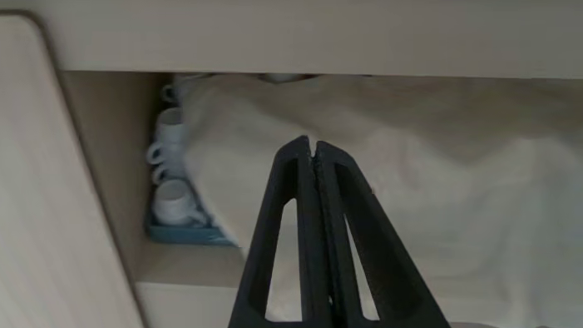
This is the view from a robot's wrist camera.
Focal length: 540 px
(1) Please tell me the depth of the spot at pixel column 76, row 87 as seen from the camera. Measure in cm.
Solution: 61.2 cm
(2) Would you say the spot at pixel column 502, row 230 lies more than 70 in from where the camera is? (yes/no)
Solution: no
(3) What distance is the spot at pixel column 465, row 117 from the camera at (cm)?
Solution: 80.8 cm
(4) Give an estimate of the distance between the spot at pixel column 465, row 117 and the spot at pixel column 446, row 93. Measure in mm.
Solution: 56 mm
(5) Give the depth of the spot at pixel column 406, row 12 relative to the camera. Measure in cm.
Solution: 51.7 cm
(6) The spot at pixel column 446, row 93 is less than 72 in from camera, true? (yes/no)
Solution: yes
